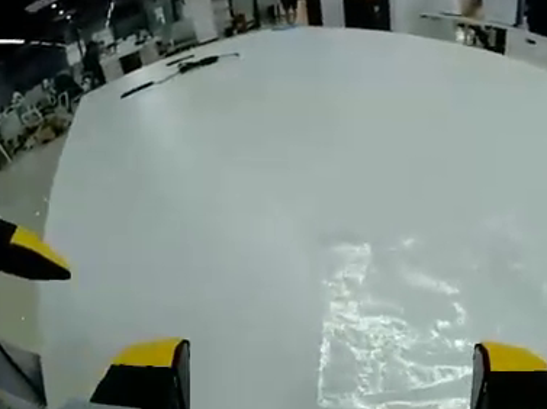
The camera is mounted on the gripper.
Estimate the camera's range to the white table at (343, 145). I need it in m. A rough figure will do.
Close to 0.36 m.
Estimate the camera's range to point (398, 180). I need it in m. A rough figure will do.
Close to 0.29 m.
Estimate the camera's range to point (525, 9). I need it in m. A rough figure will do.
Close to 1.29 m.
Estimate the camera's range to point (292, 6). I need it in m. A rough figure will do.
Close to 4.69 m.
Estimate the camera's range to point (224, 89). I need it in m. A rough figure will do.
Close to 0.65 m.
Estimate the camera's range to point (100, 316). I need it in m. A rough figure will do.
Close to 0.22 m.
